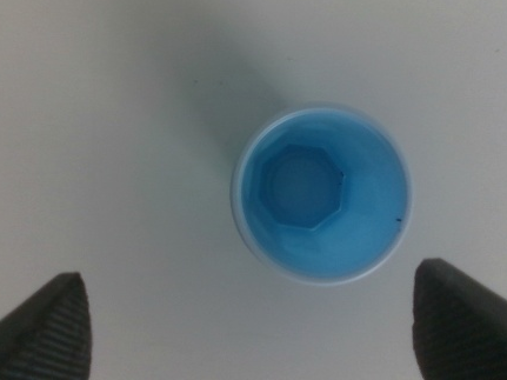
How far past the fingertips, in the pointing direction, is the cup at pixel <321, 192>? That'd be 0.160 meters.
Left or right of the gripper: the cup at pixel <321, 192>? Right, judging by the image.
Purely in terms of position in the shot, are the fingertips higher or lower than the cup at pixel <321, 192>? In the shot, the fingertips appear lower than the cup at pixel <321, 192>.
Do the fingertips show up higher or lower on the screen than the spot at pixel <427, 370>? The fingertips are higher in the photo.
